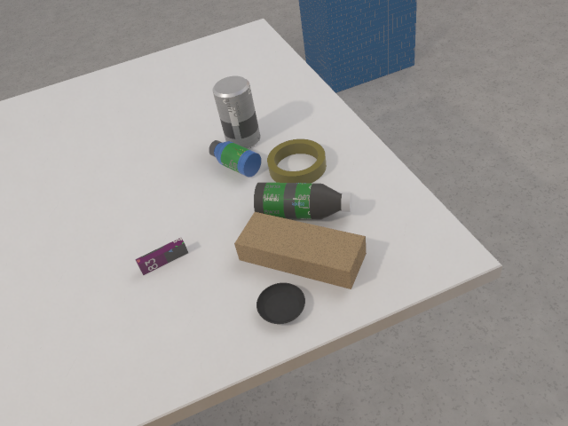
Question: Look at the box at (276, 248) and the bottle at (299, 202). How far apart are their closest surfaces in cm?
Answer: 1

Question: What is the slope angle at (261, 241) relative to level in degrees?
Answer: 0

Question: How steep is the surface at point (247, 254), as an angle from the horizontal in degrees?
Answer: 90

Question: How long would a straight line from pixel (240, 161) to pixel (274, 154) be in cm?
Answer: 6

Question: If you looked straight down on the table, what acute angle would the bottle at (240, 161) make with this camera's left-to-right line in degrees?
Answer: 40

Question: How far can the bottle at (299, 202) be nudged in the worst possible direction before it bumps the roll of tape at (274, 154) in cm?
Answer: 3

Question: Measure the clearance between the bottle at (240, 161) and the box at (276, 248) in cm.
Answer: 12

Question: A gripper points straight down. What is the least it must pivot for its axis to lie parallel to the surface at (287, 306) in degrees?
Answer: 90

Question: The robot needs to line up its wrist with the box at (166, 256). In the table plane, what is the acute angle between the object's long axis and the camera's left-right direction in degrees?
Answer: 29

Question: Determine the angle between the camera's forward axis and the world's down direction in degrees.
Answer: 46

